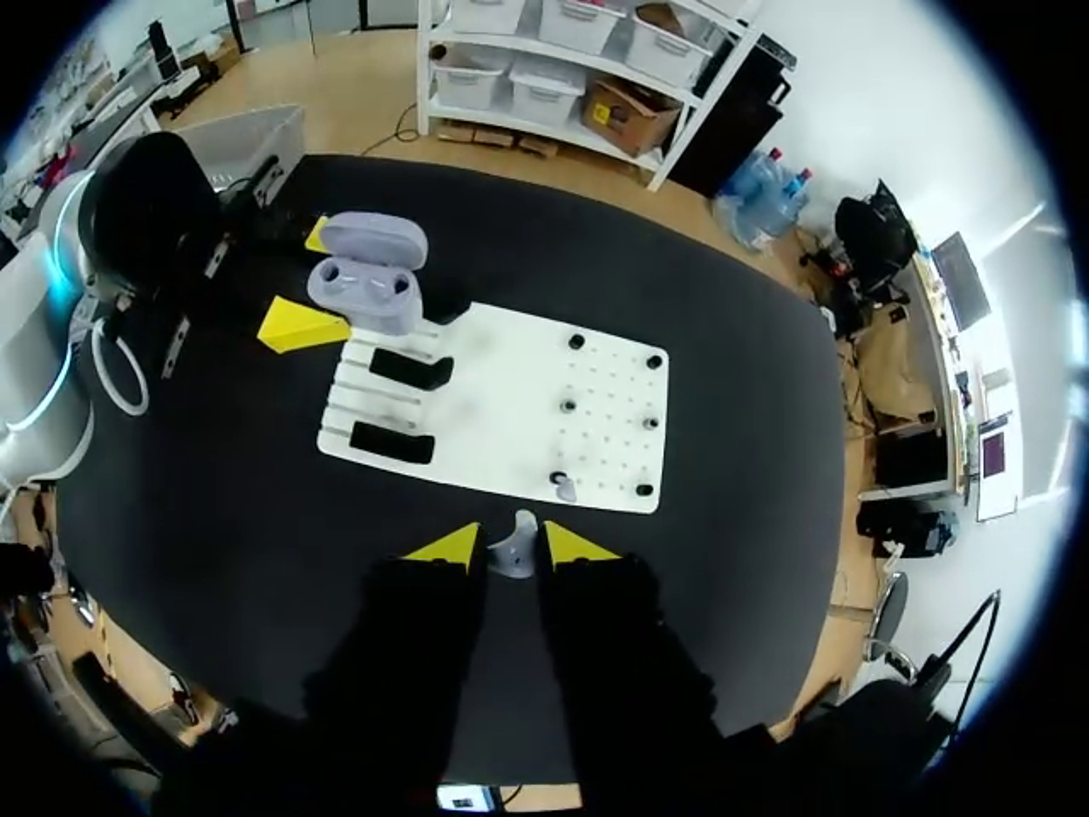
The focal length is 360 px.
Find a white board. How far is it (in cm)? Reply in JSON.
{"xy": [501, 424], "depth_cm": 29.1}
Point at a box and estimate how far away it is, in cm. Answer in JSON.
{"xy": [630, 114], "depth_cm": 110.3}
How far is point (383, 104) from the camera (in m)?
1.360
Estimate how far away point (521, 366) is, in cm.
30.7
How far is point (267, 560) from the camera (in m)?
0.226
